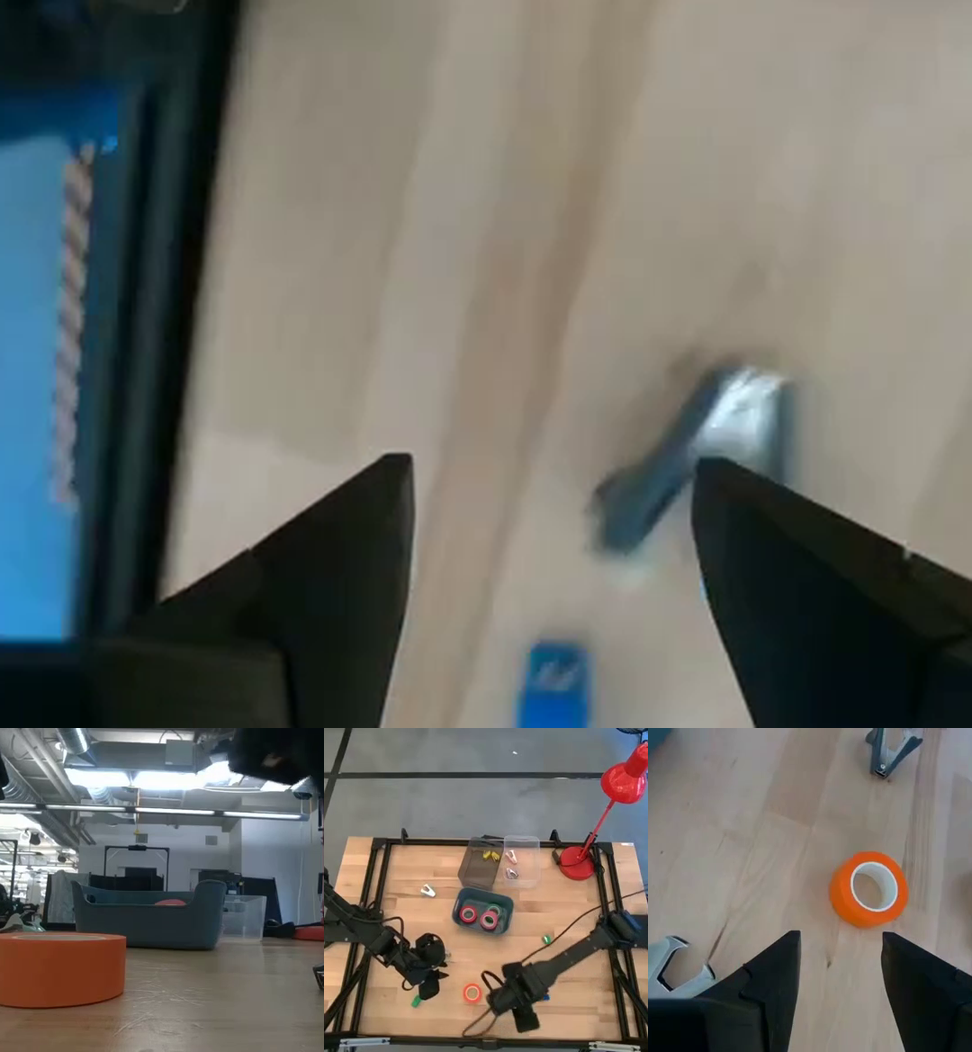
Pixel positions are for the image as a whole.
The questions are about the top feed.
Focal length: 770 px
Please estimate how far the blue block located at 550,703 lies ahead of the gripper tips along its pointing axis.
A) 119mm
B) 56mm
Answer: B
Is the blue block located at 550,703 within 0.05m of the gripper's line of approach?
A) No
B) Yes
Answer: A
